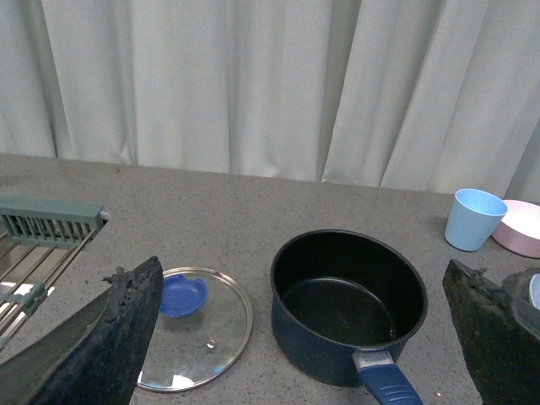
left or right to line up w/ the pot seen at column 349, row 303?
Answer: From what I can see, right.
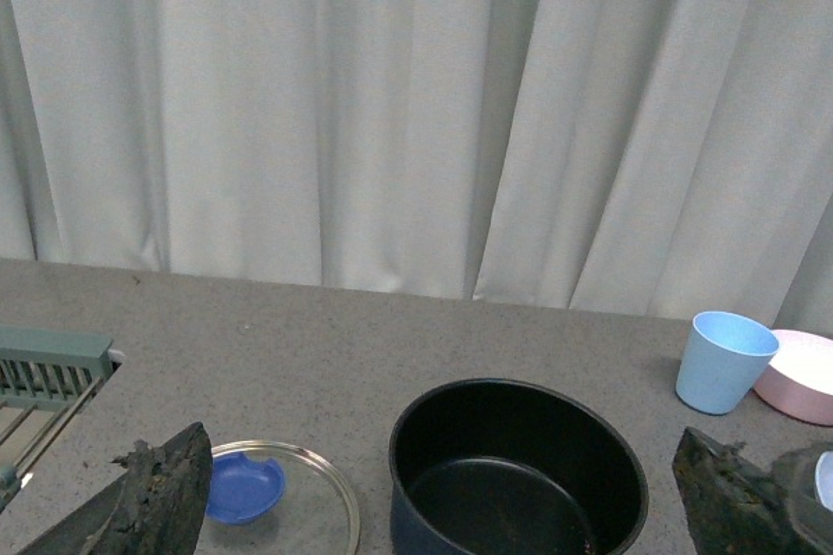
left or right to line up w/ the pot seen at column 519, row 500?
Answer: From what I can see, right.
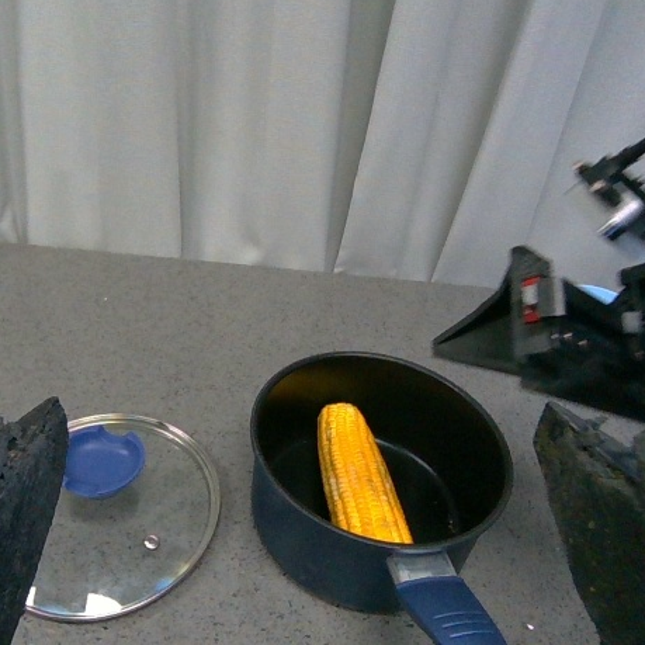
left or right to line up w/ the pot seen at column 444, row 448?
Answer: From what I can see, right.
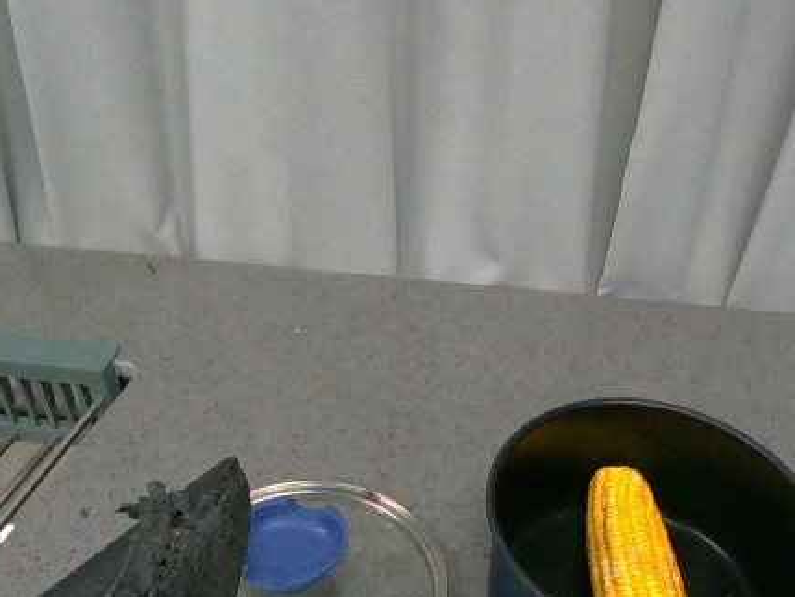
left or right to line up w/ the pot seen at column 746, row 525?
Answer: From what I can see, right.
